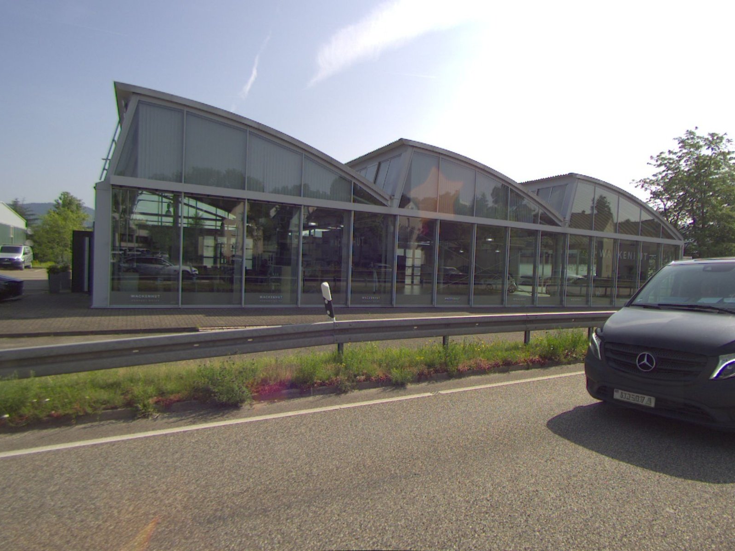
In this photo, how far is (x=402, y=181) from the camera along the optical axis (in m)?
18.4

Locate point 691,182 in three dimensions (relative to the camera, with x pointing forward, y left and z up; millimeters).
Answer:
(45785, -33095, 9114)

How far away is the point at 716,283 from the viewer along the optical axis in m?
6.13

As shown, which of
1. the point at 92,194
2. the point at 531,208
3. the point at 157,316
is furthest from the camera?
the point at 531,208

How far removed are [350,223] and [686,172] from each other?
44.7 meters

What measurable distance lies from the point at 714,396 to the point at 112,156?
15280 mm

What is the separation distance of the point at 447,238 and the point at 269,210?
12.8m

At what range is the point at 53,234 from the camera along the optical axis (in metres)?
73.7

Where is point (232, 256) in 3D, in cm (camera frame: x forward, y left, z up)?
(1556, 461, 62)

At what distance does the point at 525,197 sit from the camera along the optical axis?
21.6 metres

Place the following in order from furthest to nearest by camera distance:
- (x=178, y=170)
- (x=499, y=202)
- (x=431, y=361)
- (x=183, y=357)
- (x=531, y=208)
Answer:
(x=531, y=208) > (x=499, y=202) > (x=178, y=170) > (x=431, y=361) > (x=183, y=357)

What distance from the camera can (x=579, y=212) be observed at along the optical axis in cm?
2947

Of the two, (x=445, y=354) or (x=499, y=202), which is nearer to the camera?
(x=445, y=354)

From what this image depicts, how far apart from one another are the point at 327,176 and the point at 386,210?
2.62 meters

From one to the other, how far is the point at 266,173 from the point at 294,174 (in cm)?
100

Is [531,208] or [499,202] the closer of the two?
[499,202]

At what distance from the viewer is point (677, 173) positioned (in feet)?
154

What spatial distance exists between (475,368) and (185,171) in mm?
11785

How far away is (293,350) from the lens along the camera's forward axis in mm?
5842

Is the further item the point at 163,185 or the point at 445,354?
the point at 163,185

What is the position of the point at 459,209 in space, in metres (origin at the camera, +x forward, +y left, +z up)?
(19.97, -4.05, 2.81)

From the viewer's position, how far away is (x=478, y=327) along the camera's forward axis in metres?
7.91

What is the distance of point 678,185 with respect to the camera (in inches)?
1841
